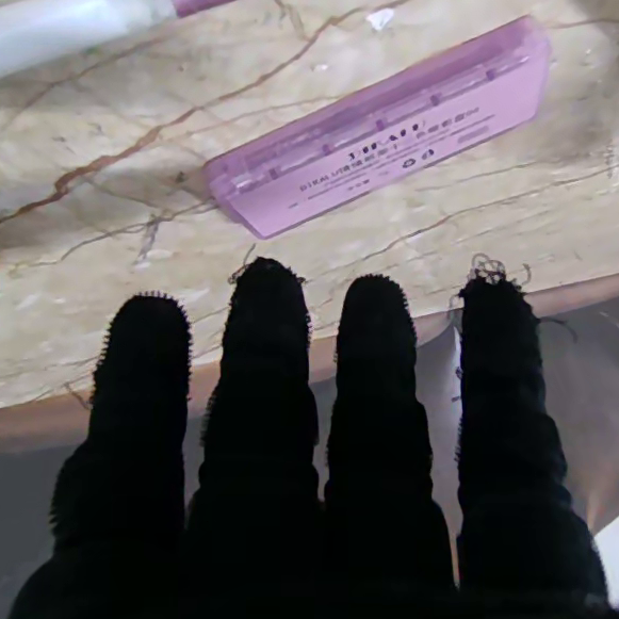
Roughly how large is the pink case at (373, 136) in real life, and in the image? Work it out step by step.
Actual size ≈ 12.2 cm
Edges: (220, 205), (548, 59)
Size in the image = √((548 − 220)² + (205 − 59)²) = 359 px
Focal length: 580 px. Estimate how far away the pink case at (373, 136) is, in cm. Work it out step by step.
Depth = focal length × actual size ÷ size in the image = 580 × 12.2 ÷ 359 = 19.7 cm
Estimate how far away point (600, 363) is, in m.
0.624
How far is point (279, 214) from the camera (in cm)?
22.7
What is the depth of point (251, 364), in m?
0.104
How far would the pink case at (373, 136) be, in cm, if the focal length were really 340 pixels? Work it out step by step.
Depth = focal length × actual size ÷ size in the image = 340 × 12.2 ÷ 359 = 11.6 cm
